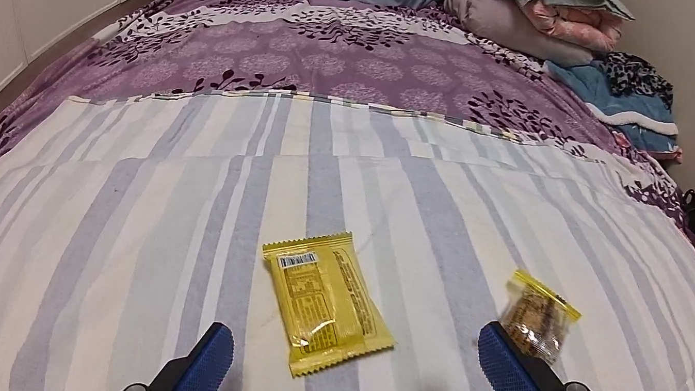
Grasp planning: width of the yellow sachet seen at (x=332, y=320)?
The width across the yellow sachet seen at (x=332, y=320) works out to 47 mm.
depth from camera for the striped bed sheet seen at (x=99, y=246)
The z-distance from the camera to the striped bed sheet is 176 mm.
From the camera, how far is the yellow sachet seen at (x=332, y=320)?
In this image, the depth of the yellow sachet seen at (x=332, y=320) is roughly 158 mm.
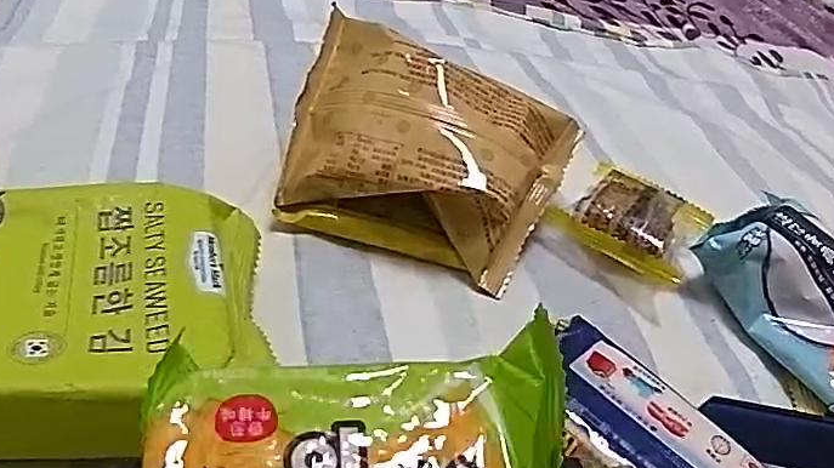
Grasp planning: width of the brown bag?
The width across the brown bag works out to 98 mm.
depth from camera for the brown bag
The z-distance from the camera to the brown bag is 248 mm.
